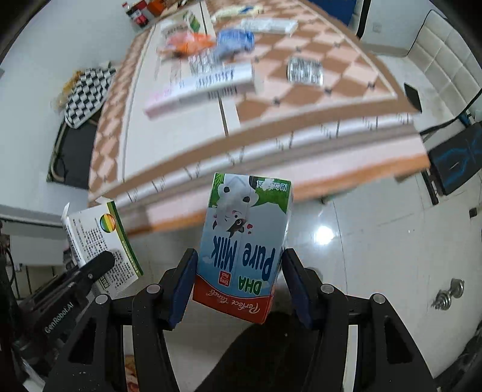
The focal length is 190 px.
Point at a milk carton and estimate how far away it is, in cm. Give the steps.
Position in the image: (248, 213)
Edges: (201, 238), (281, 253)
Span in the image = sqrt((281 - 201)^2 + (253 - 238)^2) = 81 px
True span ≈ 5.4 cm
Depth = focal length * true span / span in the image = 190 * 5.4 / 81 = 12.7 cm
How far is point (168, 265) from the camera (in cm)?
106.7
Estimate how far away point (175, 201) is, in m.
0.268
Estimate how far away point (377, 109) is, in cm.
19.8
